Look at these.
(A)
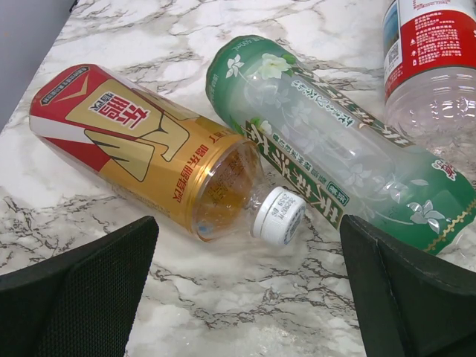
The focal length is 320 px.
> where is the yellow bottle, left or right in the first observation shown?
left
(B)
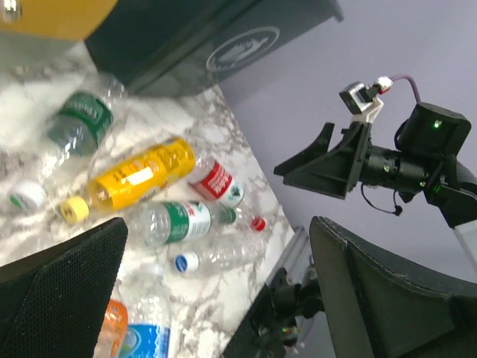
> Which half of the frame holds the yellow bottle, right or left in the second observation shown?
left
